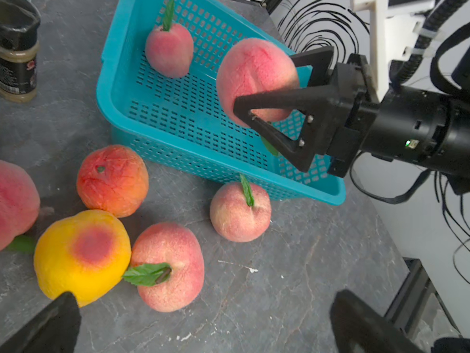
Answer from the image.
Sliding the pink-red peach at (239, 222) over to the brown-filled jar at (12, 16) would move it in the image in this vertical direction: up.
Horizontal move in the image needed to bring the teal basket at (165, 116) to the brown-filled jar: left.
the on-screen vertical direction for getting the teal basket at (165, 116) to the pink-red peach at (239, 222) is down
